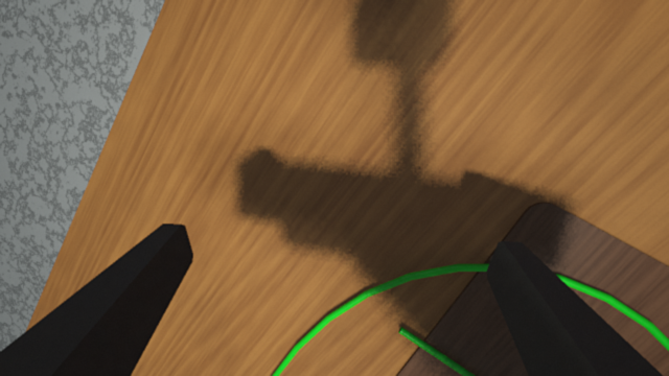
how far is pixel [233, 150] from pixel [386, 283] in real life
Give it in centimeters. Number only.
12.2
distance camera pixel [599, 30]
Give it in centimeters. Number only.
13.6
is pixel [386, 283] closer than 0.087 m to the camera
no
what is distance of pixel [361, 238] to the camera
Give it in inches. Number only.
7.2
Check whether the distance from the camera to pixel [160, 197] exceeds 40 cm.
no
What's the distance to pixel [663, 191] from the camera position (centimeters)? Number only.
14.3
